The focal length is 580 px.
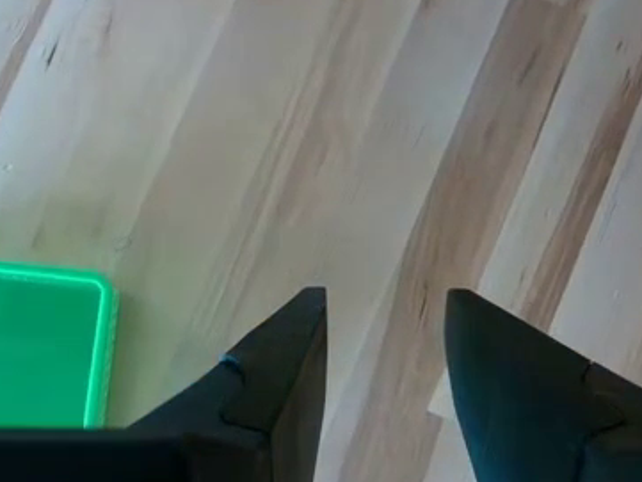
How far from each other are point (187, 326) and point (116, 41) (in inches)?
6.08

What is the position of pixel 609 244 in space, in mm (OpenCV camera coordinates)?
(155, 2, 304)

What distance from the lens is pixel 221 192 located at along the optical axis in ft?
0.997

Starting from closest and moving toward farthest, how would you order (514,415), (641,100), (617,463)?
(617,463) < (514,415) < (641,100)

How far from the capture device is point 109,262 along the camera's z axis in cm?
30.4

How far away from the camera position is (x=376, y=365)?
11.98 inches

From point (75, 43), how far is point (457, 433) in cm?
28.8

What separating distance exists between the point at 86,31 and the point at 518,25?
0.231 metres

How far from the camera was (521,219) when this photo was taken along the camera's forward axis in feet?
0.997

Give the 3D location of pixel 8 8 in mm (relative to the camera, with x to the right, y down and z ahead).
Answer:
(-165, -123, 303)

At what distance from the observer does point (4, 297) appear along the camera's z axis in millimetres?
303

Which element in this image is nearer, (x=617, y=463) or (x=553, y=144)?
(x=617, y=463)

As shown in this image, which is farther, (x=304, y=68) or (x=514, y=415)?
(x=304, y=68)

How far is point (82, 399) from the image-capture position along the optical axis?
303 millimetres

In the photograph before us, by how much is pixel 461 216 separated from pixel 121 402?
20.2 centimetres

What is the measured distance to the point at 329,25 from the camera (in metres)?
0.304

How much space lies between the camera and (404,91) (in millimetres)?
304

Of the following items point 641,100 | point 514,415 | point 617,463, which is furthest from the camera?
point 641,100

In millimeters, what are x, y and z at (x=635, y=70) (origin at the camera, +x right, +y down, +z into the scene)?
(173, -94, 304)

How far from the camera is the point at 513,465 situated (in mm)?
77

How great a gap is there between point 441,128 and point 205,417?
26.6cm

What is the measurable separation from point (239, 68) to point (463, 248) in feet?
0.500
